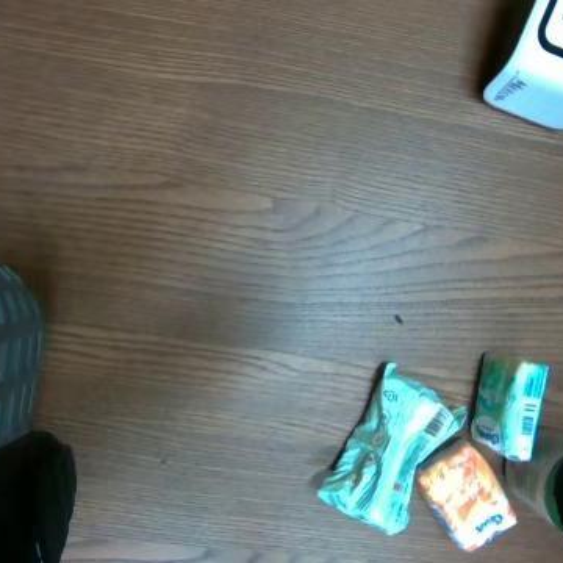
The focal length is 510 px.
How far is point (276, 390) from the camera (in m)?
0.41
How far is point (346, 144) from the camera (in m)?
0.42
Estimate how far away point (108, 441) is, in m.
0.39
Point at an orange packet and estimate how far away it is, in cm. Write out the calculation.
Position in the image: (459, 485)
Opposite edges: (437, 513), (495, 476)
Span in pixels = √((495 - 437)² + (513 - 476)²) = 69 px
Real span ≈ 5.5 cm
Depth = focal length × real span / span in pixels = 510 × 5.5 / 69 = 40.7 cm
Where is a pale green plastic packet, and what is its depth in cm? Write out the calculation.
Position in the image: (410, 421)
Opposite edges: (358, 518), (428, 389)
Span in pixels = √((428 - 358)² + (518 - 389)²) = 147 px
Real span ≈ 11.2 cm
Depth = focal length × real span / span in pixels = 510 × 11.2 / 147 = 38.9 cm
